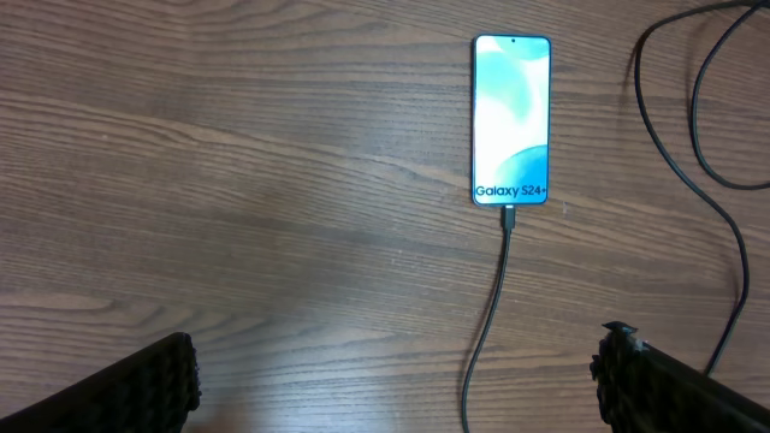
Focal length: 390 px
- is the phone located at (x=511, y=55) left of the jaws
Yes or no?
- no
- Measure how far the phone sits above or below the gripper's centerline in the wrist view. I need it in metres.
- up 0.048 m
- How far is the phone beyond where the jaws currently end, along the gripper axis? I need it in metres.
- 0.319 m
